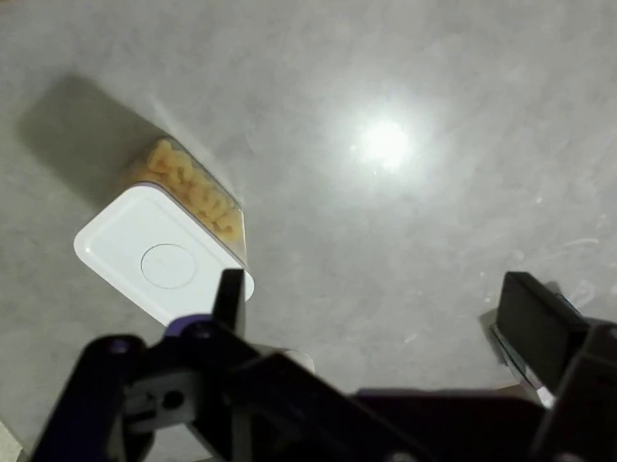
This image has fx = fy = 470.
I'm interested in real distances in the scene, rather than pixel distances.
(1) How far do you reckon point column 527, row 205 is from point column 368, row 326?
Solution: 288 millimetres.
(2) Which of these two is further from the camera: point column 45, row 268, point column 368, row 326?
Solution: Point column 368, row 326.
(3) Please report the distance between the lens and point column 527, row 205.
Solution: 662 millimetres.
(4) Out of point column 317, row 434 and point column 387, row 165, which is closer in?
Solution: Point column 317, row 434.
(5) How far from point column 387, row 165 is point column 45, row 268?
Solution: 470 millimetres.
